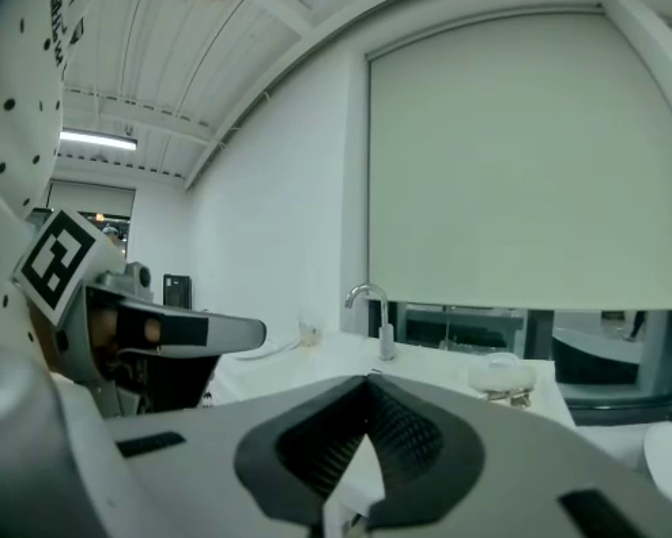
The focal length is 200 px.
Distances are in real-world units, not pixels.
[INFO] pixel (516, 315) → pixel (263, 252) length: 1560 mm
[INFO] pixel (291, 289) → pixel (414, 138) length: 944 mm
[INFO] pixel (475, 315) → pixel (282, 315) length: 1129 mm
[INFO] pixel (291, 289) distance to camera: 1062 mm
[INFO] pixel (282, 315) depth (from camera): 1120 mm
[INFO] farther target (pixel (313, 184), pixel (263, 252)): Pixel (263, 252)
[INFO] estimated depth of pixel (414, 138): 796 mm
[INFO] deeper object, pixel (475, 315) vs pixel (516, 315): Pixel (475, 315)
